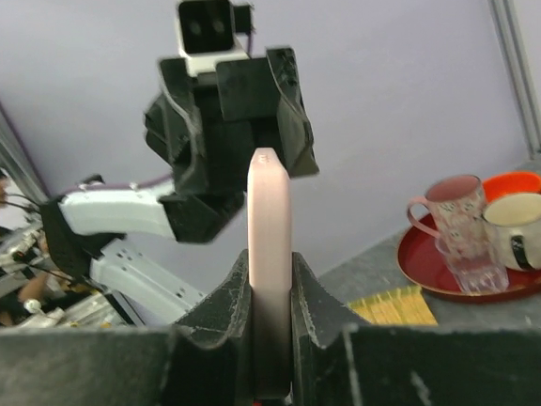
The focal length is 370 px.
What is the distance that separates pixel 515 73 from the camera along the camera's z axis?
792mm

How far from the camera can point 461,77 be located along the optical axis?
2.610 feet

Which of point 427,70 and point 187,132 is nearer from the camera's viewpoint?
point 187,132

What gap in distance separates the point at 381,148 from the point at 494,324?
44.6cm

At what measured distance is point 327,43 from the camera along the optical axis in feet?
2.44

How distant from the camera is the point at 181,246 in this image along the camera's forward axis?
2.688 feet

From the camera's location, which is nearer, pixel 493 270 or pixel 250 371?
pixel 250 371

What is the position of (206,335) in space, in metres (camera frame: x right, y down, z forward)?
(-0.013, 0.026, 0.071)

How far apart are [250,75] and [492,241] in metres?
0.44

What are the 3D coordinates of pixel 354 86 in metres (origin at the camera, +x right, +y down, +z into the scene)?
(0.178, -0.245, 0.774)

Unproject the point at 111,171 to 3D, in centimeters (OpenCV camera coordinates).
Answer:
(-31.8, -6.3, 74.1)

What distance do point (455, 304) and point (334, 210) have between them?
0.36 metres

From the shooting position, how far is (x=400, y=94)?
2.591 ft

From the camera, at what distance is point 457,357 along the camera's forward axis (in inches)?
1.25

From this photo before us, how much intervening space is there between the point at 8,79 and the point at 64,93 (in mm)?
94

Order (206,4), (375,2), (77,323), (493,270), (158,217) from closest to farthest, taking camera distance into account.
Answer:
(206,4) → (158,217) → (493,270) → (375,2) → (77,323)

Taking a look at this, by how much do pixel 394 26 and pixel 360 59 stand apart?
0.316ft

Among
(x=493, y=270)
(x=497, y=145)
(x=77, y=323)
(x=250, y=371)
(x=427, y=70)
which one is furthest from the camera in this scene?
(x=77, y=323)

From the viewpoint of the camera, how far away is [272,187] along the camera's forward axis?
10.0 centimetres

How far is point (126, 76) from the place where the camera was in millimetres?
699

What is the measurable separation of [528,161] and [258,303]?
3.254 ft

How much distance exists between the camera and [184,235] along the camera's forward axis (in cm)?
41.0

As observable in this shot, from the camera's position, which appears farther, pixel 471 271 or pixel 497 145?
pixel 497 145
